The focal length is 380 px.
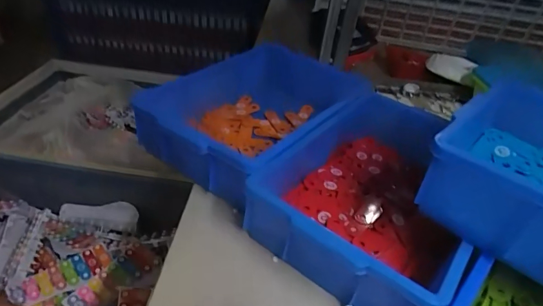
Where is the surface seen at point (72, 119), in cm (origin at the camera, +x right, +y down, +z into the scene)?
(-68.9, -11.7, 127.9)

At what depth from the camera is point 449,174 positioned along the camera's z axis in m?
0.394

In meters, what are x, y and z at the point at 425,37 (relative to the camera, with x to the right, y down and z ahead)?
(0.453, -0.341, 1.174)

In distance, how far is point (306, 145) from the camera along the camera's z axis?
0.541 meters

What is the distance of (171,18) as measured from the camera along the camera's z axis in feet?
4.367

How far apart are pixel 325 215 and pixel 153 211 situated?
64.7 cm

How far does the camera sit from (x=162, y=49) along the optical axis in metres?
1.409

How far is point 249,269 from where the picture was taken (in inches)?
18.48

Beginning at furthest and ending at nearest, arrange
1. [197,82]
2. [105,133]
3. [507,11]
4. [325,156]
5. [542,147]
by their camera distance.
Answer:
[105,133] → [507,11] → [197,82] → [325,156] → [542,147]

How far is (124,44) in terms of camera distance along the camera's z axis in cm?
137.5

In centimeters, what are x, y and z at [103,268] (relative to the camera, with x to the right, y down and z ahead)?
(-40.5, 27.9, 88.3)

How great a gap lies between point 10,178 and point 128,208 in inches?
13.21

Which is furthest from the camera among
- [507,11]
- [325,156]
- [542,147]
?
[507,11]

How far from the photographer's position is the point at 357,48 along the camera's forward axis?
1.027 meters

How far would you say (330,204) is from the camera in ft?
1.786

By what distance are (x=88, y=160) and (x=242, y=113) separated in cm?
56.3

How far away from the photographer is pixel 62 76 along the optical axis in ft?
4.797

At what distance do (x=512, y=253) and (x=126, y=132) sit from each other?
3.556 ft

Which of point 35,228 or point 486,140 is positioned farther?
point 35,228

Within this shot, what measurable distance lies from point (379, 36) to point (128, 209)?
0.899m

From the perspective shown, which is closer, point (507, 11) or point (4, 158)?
point (4, 158)

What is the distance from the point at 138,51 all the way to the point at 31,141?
0.487m

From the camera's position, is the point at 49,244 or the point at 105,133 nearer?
the point at 49,244
